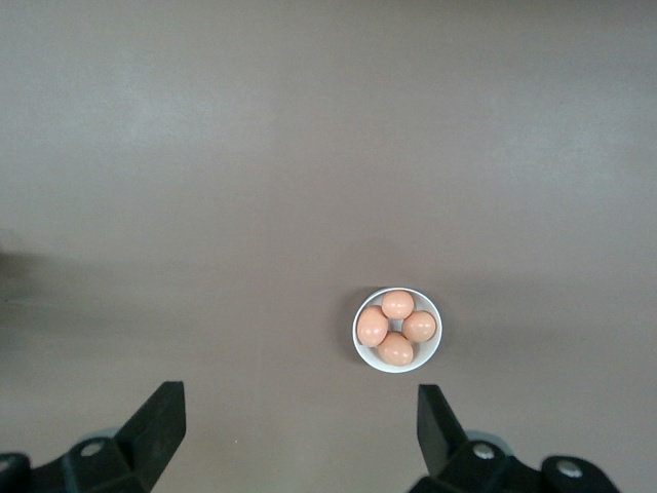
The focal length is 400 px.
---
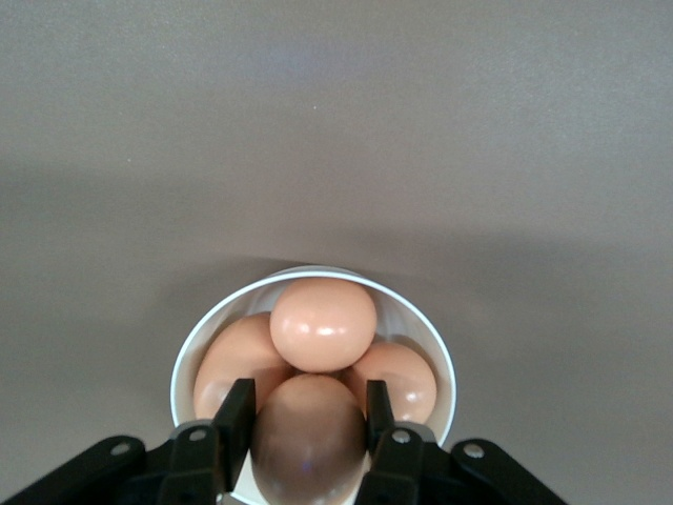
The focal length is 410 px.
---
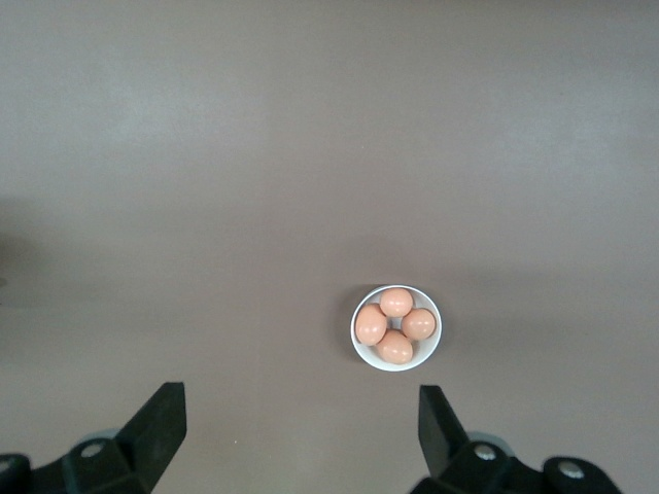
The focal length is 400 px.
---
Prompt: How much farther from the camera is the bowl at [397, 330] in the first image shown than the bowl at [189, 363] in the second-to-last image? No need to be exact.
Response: 15 in

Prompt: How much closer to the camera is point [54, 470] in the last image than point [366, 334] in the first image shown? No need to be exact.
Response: 16 in

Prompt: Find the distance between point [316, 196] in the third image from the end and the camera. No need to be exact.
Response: 21 in

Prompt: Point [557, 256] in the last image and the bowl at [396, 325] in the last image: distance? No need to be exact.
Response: 10 in

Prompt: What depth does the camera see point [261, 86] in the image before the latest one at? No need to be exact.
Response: 7 in

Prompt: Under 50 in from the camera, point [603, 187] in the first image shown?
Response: yes

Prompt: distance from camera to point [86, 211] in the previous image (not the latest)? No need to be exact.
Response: 7 in

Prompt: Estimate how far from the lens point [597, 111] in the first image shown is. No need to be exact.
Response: 21 in

